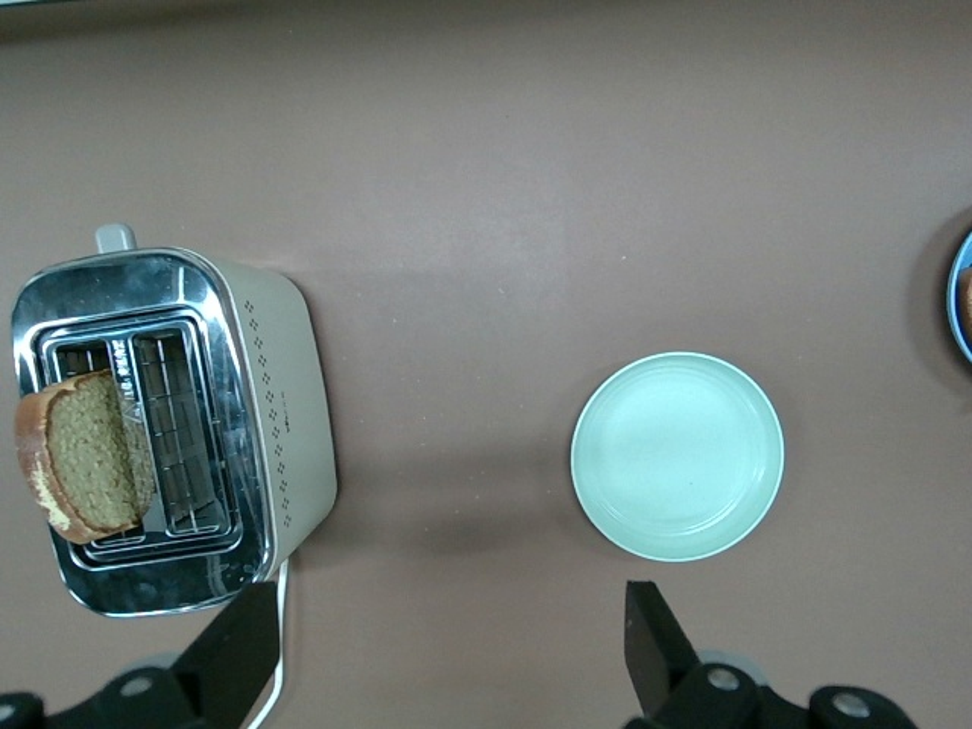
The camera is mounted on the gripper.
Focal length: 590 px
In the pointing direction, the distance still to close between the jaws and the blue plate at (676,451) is 39.7 cm.
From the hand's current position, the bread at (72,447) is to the left.
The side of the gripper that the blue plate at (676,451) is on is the right.
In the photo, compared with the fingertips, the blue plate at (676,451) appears higher.
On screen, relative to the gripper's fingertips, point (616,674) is lower.
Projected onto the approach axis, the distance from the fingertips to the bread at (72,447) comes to 19.5 cm.
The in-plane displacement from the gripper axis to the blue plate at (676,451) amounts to 18.8 cm right and 5.1 cm down.
